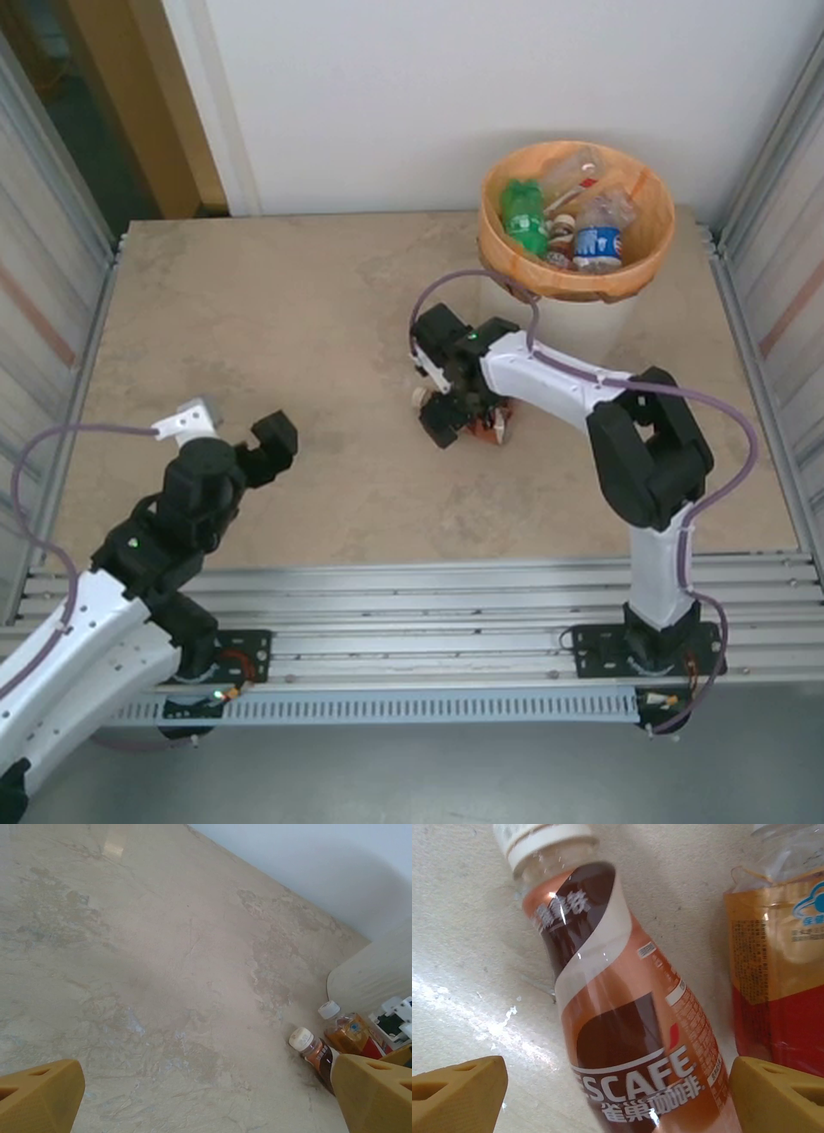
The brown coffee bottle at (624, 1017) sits 8 cm from the camera.
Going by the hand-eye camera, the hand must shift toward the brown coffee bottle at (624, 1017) up.
